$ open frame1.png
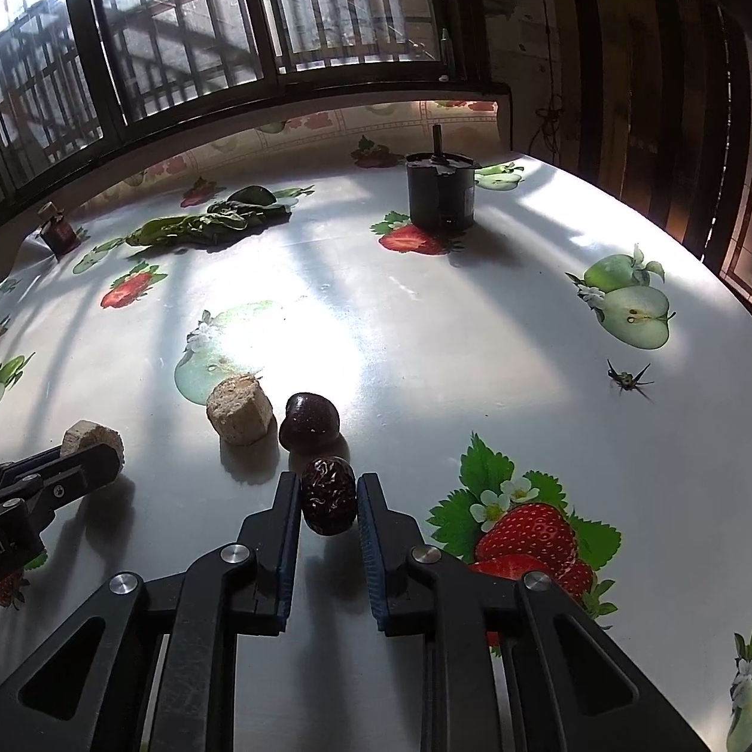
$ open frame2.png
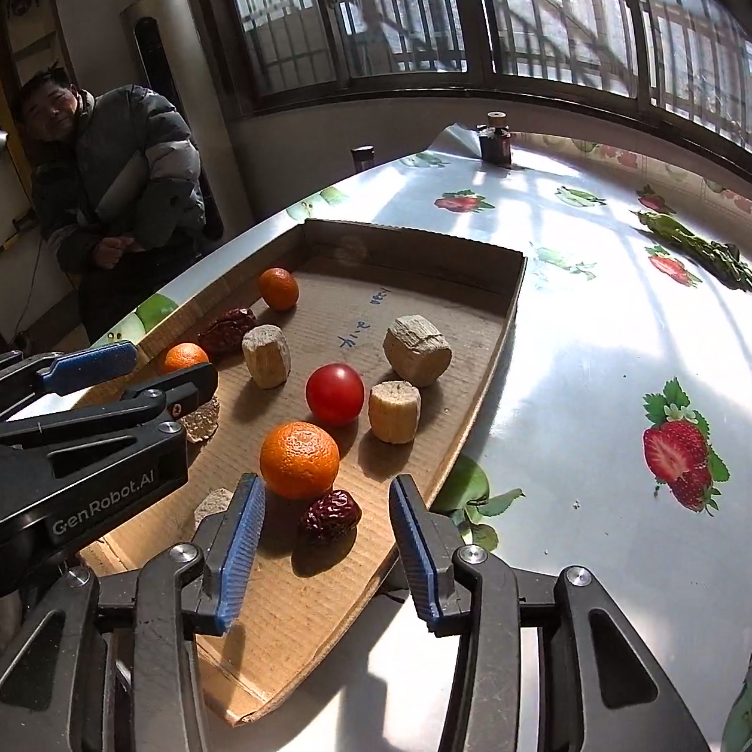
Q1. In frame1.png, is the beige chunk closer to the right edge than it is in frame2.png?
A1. no

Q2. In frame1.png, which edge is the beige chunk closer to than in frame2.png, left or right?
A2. left

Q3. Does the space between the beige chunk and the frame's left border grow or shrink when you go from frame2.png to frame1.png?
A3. shrink

